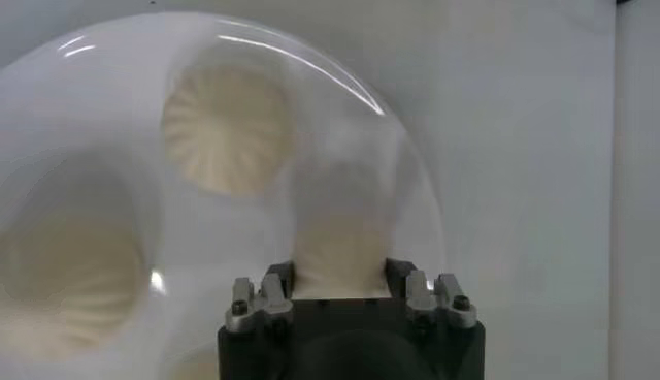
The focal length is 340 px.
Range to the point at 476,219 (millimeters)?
Roughly 280 mm
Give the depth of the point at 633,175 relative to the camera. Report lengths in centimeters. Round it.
Roughly 31 cm
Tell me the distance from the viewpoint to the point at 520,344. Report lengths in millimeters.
Roughly 290 mm
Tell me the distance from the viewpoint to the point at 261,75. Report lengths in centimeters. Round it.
Roughly 22 cm
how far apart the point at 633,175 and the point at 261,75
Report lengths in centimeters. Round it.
Roughly 34 cm
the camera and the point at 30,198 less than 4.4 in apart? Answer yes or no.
No
